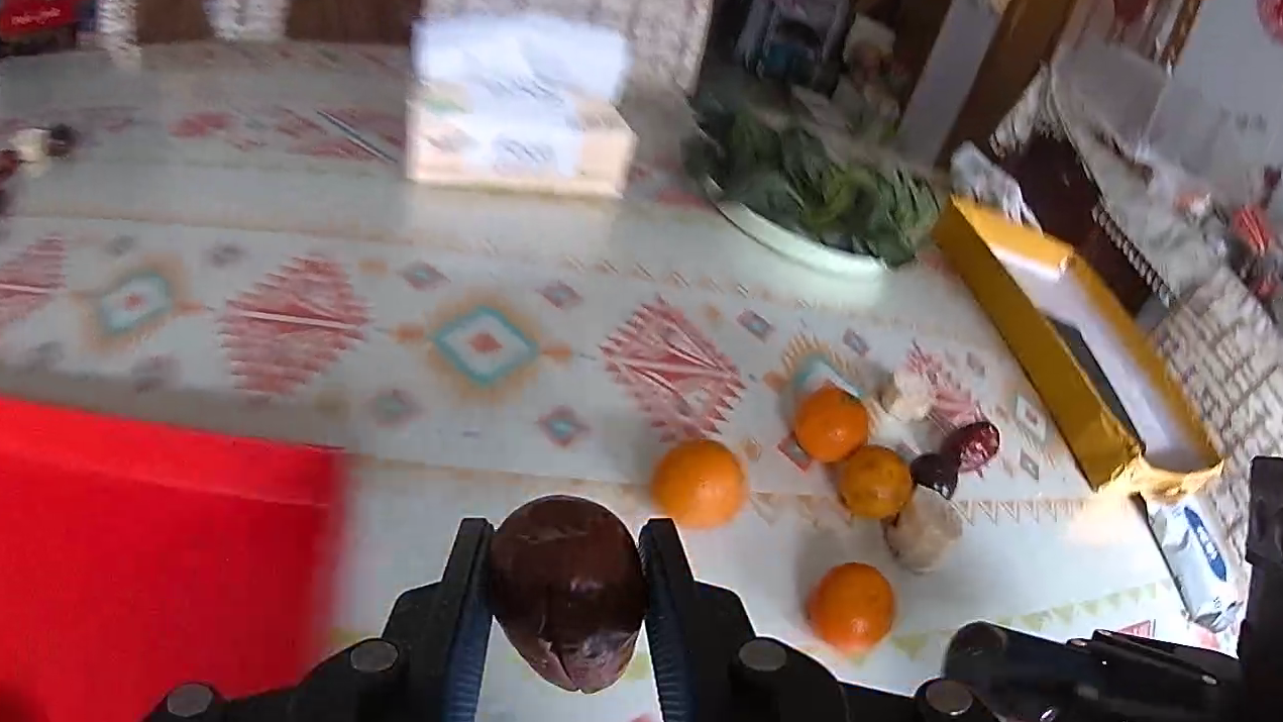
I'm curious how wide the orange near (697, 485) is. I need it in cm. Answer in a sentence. From the image, the width of the orange near (697, 485) is estimated at 3.4 cm.
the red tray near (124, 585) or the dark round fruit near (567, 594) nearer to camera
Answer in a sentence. Of the red tray near (124, 585) and the dark round fruit near (567, 594), nearest the camera position is the dark round fruit.
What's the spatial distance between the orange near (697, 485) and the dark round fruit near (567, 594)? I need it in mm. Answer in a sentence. The real-world distance between the orange near (697, 485) and the dark round fruit near (567, 594) is approximately 131 mm.
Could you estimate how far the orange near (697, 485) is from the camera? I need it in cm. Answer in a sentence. The orange near (697, 485) has a depth from the camera of 22.4 cm.
